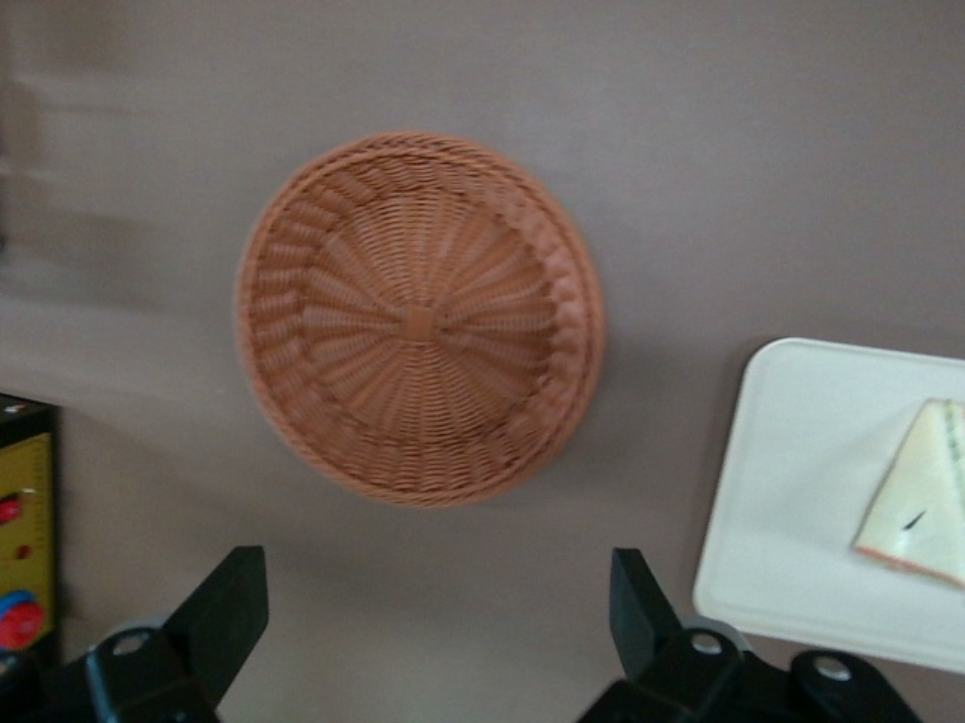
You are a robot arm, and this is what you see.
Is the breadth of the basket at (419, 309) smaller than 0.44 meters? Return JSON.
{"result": true}
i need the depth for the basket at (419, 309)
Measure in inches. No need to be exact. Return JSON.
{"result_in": 19}
